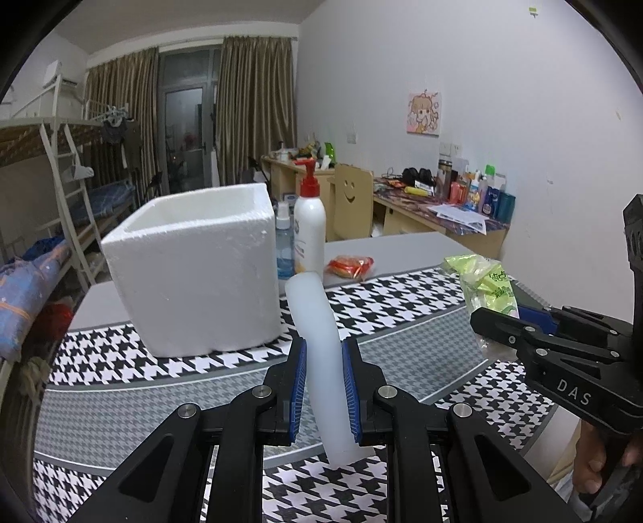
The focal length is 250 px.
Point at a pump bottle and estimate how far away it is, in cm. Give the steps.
Location: (308, 233)
Edge pixels: (293, 217), (326, 217)
Size in pixels = 326 - 293 = 33 px
Real size ≈ 4.6 cm
Distance = focal length * real size / size in pixels = 250 * 4.6 / 33 = 34.8 cm
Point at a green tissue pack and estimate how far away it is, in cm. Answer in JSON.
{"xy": [488, 285], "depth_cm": 15.0}
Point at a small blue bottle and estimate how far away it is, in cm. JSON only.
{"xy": [284, 250], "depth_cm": 40.0}
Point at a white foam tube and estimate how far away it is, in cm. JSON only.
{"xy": [321, 350], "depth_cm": 12.1}
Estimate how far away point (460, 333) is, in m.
0.317
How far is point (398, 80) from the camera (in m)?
1.314
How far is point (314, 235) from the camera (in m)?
0.334
